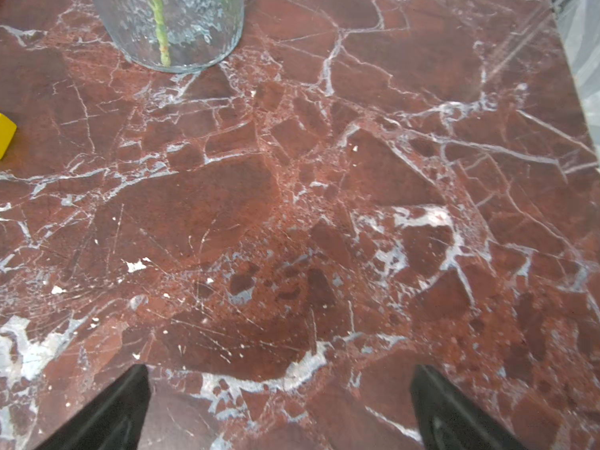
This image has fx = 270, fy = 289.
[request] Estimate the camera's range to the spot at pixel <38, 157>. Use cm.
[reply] 18.9
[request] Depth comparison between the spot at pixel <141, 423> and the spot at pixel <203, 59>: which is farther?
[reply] spot at pixel <203, 59>
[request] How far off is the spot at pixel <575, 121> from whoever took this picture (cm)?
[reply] 30.2
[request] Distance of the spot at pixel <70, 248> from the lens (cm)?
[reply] 17.6
